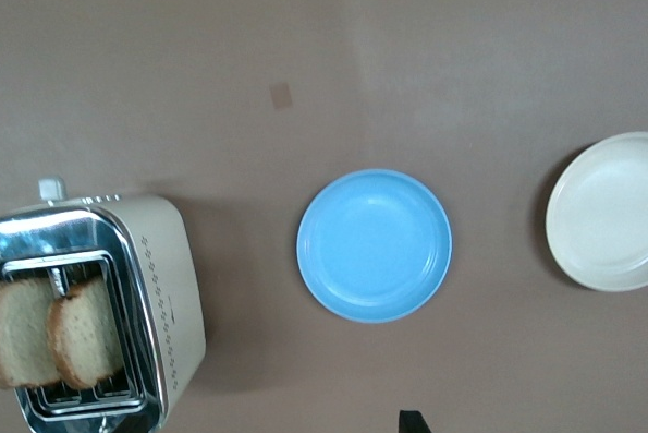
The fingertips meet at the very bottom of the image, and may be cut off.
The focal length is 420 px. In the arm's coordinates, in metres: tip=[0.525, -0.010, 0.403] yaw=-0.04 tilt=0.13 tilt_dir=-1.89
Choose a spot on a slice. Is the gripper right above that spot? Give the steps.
Slice: at (83, 333)
Where the gripper would land: (305, 242)
Error right in the image ~ -0.205 m
Error up in the image ~ -0.050 m
Image right, in the arm's axes = (cos(yaw), sin(yaw)) = (cos(-0.04), sin(-0.04)) = (0.999, -0.040)
Image up, in the arm's axes = (-sin(yaw), cos(yaw)) = (0.040, 0.999)
Move = error right * image right + error up * image up = -0.205 * (0.999, -0.040) + (-0.050) * (0.040, 0.999) = (-0.207, -0.042) m
Target = tip + move = (0.525, -0.010) + (-0.207, -0.042) = (0.318, -0.052) m
Length of the move = sqrt((-0.207)**2 + (-0.042)**2) = 0.211 m
Lined up (within 0.02 m)? 0.211 >= 0.02, so no
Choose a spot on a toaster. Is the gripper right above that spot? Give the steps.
Toaster: at (129, 240)
Where the gripper would land: (305, 242)
Error right in the image ~ -0.160 m
Error up in the image ~ 0.034 m
Image right, in the arm's axes = (cos(yaw), sin(yaw)) = (cos(-0.04), sin(-0.04)) = (0.999, -0.040)
Image up, in the arm's axes = (-sin(yaw), cos(yaw)) = (0.040, 0.999)
Move = error right * image right + error up * image up = -0.160 * (0.999, -0.040) + 0.034 * (0.040, 0.999) = (-0.158, 0.040) m
Target = tip + move = (0.525, -0.010) + (-0.158, 0.040) = (0.367, 0.030) m
Length of the move = sqrt((-0.158)**2 + 0.040**2) = 0.163 m
Lined up (within 0.02 m)? 0.163 >= 0.02, so no
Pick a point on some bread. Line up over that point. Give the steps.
Bread: at (12, 355)
Where the gripper would land: (305, 242)
Error right in the image ~ -0.257 m
Error up in the image ~ -0.059 m
Image right, in the arm's axes = (cos(yaw), sin(yaw)) = (cos(-0.04), sin(-0.04)) = (0.999, -0.040)
Image up, in the arm's axes = (-sin(yaw), cos(yaw)) = (0.040, 0.999)
Move = error right * image right + error up * image up = -0.257 * (0.999, -0.040) + (-0.059) * (0.040, 0.999) = (-0.259, -0.049) m
Target = tip + move = (0.525, -0.010) + (-0.259, -0.049) = (0.266, -0.059) m
Length of the move = sqrt((-0.259)**2 + (-0.049)**2) = 0.264 m
Lined up already (within 0.02 m)? 0.264 >= 0.02, so no
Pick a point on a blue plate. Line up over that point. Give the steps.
Blue plate: at (376, 235)
Where the gripper would land: (305, 242)
Error right in the image ~ 0.093 m
Error up in the image ~ 0.007 m
Image right, in the arm's axes = (cos(yaw), sin(yaw)) = (cos(-0.04), sin(-0.04)) = (0.999, -0.040)
Image up, in the arm's axes = (-sin(yaw), cos(yaw)) = (0.040, 0.999)
Move = error right * image right + error up * image up = 0.093 * (0.999, -0.040) + 0.007 * (0.040, 0.999) = (0.093, 0.003) m
Target = tip + move = (0.525, -0.010) + (0.093, 0.003) = (0.618, -0.007) m
Length of the move = sqrt(0.093**2 + 0.003**2) = 0.093 m
Lined up already (within 0.02 m)? 0.093 >= 0.02, so no
